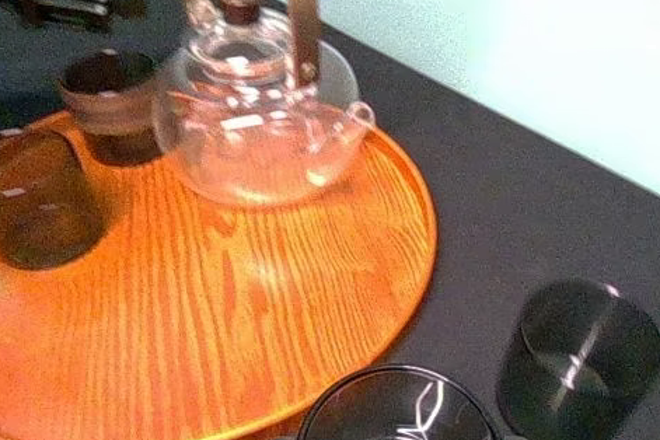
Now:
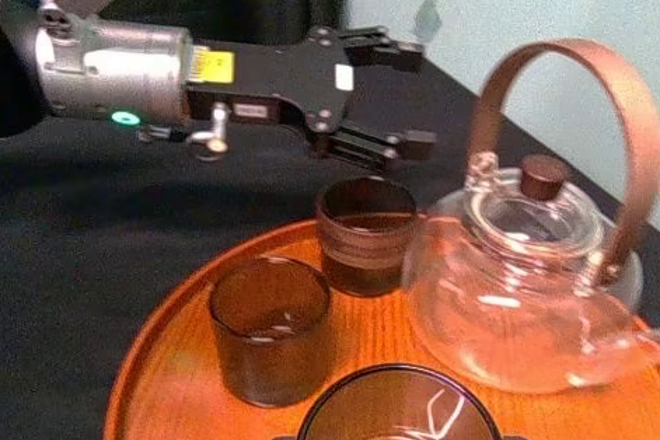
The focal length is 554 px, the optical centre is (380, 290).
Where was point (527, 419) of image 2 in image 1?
[289, 225]
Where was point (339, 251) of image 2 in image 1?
[90, 122]
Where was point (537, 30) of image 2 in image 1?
out of view
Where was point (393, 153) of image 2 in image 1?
[104, 10]
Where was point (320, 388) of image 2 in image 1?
[98, 244]
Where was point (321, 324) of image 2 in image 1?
[70, 175]
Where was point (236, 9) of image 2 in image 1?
out of view
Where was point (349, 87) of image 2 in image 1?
out of view
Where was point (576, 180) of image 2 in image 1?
[332, 36]
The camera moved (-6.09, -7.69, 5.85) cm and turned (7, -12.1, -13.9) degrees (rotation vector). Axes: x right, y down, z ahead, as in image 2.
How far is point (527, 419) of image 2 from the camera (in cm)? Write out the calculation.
In image 1: (289, 225)
Lens distortion: small
Corrected for the turn = (289, 225) rotated by (-7, 12.1, 13.9) degrees = (416, 287)
Shift in y = 287 - 419 = -132 px
Pixels from centre = 287 - 290 = -3 px
Depth = (focal length × move down - pixels from centre × move ahead) / shift = (554 × (-7.69) - (-3) × 5.85) / (-132) = (-4260.26 - (-17.55)) / (-132) = -4242.71 / (-132) = 32.1 cm
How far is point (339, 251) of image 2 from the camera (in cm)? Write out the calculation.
In image 1: (90, 122)
Lens distortion: small
Corrected for the turn = (90, 122) rotated by (-7, 12.1, 13.9) degrees = (267, 158)
Shift in y = 158 - 251 = -93 px
Pixels from centre = 158 - 290 = -132 px
Depth = (focal length × move down - pixels from centre × move ahead) / shift = (554 × (-7.69) - (-132) × 5.85) / (-93) = (-4260.26 - (-772.2)) / (-93) = -3488.06 / (-93) = 37.5 cm
